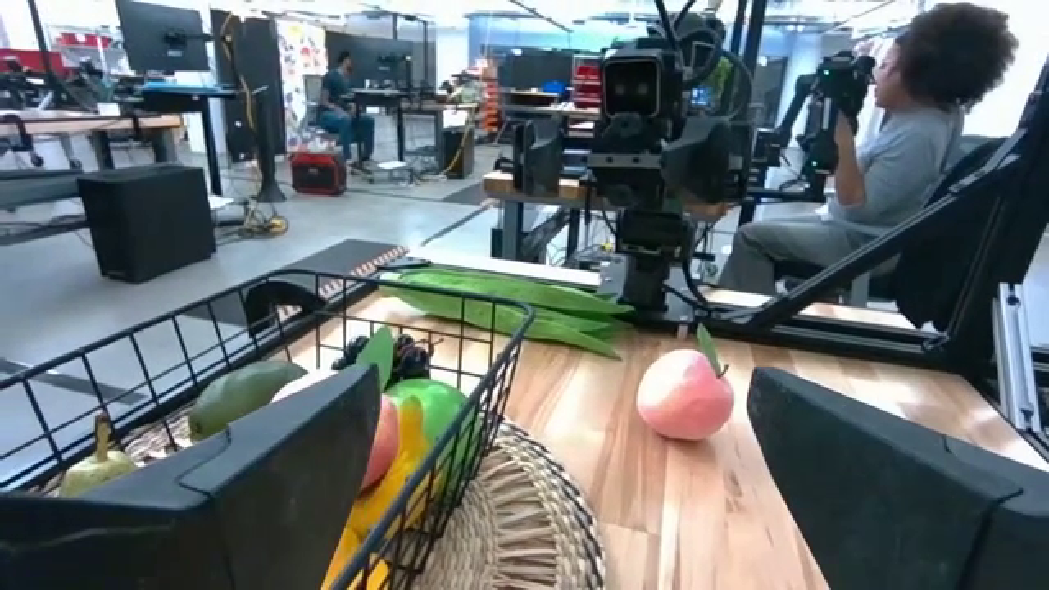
<question>depth from camera for the red apple near [685, 395]
Measure in feet. Format: JSON</question>
<answer>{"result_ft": 1.4}</answer>
<question>Does the red apple near [685, 395] stretch wider than 0.1 feet? Format: JSON</question>
<answer>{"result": true}</answer>
<question>Distance between the red apple near [685, 395] and the black box near [148, 210] please
Measure in feet. Format: JSON</question>
<answer>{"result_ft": 10.6}</answer>
